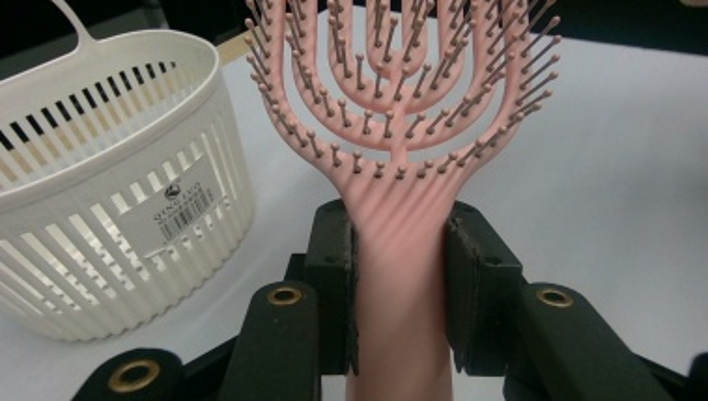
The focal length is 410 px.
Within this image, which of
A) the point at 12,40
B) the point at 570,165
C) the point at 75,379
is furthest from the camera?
the point at 12,40

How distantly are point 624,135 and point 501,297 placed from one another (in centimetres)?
30.4

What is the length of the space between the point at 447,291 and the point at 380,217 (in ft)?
0.077

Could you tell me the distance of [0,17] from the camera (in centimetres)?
106.1

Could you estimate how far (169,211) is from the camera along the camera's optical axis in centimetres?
18.6

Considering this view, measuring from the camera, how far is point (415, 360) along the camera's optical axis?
8.6cm

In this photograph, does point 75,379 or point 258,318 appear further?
point 75,379

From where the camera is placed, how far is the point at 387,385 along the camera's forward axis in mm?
87

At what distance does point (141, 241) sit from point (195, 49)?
0.120 meters

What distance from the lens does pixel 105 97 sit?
0.258 metres

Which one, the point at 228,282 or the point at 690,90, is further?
the point at 690,90

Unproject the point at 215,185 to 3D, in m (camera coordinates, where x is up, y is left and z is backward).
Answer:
(0.008, 0.071, -0.208)

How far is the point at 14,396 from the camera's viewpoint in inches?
7.49

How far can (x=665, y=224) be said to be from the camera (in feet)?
0.786

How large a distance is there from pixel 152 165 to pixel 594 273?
0.228 m

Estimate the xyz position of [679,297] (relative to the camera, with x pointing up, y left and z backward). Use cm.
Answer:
(-5.0, -16.7, -20.4)

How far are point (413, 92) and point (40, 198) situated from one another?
140mm

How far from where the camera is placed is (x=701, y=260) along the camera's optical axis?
0.220 m

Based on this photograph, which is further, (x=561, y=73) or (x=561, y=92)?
(x=561, y=73)

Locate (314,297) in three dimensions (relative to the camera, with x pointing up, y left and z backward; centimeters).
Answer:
(-1.7, 0.7, -7.0)

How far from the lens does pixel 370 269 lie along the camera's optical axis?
0.086m

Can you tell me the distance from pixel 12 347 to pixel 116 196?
118 mm

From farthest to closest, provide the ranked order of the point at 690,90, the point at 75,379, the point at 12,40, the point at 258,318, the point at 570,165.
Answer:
the point at 12,40 > the point at 690,90 > the point at 570,165 > the point at 75,379 > the point at 258,318
